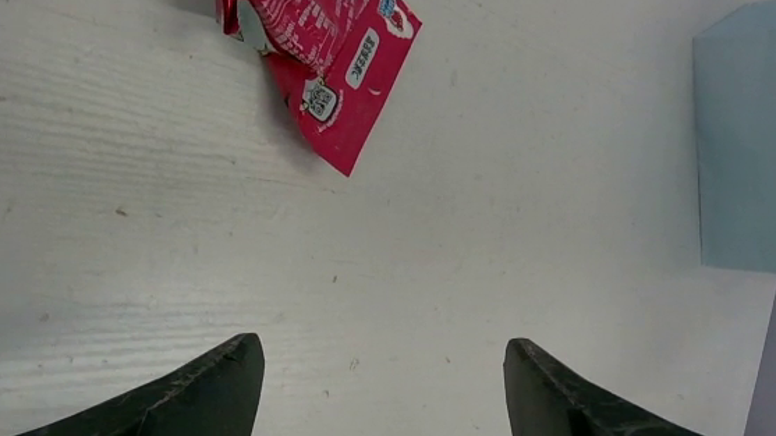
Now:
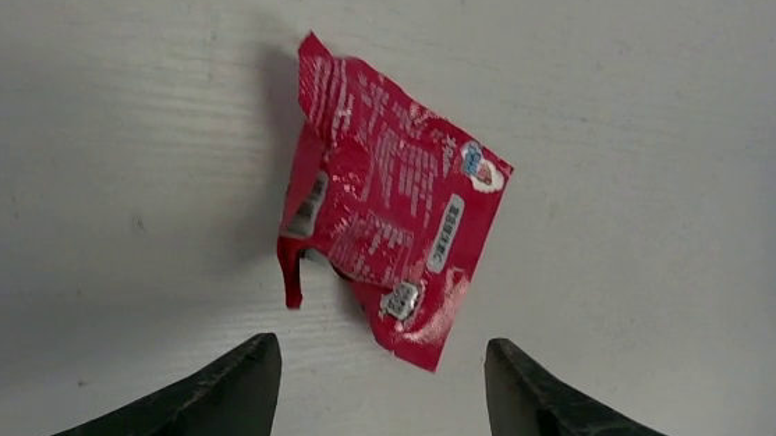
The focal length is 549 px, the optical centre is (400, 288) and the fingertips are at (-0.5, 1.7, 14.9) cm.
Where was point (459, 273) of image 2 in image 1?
[373, 97]
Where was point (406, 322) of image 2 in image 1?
[324, 124]
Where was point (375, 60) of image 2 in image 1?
out of view
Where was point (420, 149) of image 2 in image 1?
out of view
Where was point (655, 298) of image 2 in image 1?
[537, 193]
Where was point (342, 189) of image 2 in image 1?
out of view
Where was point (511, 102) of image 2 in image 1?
out of view
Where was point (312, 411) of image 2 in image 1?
[229, 206]
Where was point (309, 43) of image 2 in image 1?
out of view
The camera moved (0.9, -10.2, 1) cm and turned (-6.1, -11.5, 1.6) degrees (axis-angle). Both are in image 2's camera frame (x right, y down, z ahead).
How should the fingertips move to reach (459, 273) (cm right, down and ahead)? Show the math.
In image 1: (373, 97)
Lens distortion: small
Corrected for the turn = (373, 97) rotated by (6.1, 11.5, -1.6) degrees = (479, 26)
Shift in y = 26 - 273 = -247 px
Pixels from centre = 26 - 288 = -262 px
Depth = (focal length * move down - pixels from centre * move ahead) / shift = (549 * (-10.2) - (-262) * 1) / (-247) = (-5599.8 - (-262)) / (-247) = -5337.8 / (-247) = 21.6 cm
Right of the camera = (x - centre x) * depth / focal length = (459 - 400) * 21.6 / 549 = 2.3 cm
Down from the camera = (y - centre y) * depth / focal length = (273 - 288) * 21.6 / 549 = -0.6 cm
From the fingertips = (right, down, depth) - fingertips = (2.3, -0.6, 21.6) - (-0.5, 1.7, 14.9) = (2.8, -2.3, 6.7) cm
Would closing now pinch that exact spot? no
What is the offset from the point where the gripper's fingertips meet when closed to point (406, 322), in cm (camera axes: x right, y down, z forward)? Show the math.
In image 1: (324, 124)
Lens distortion: small
Corrected for the turn = (324, 124) rotated by (6.1, 11.5, -1.6) degrees = (429, 60)
Shift in y = 60 - 322 = -262 px
Pixels from centre = 60 - 288 = -228 px
Depth = (focal length * move down - pixels from centre * move ahead) / shift = (549 * (-10.2) - (-228) * 1) / (-262) = (-5599.8 - (-228)) / (-262) = -5371.8 / (-262) = 20.5 cm
Right of the camera = (x - centre x) * depth / focal length = (406 - 400) * 20.5 / 549 = 0.2 cm
Down from the camera = (y - centre y) * depth / focal length = (322 - 288) * 20.5 / 549 = 1.3 cm
From the fingertips = (right, down, depth) - fingertips = (0.2, 1.3, 20.5) - (-0.5, 1.7, 14.9) = (0.7, -0.4, 5.6) cm
Would closing now pinch that exact spot? no
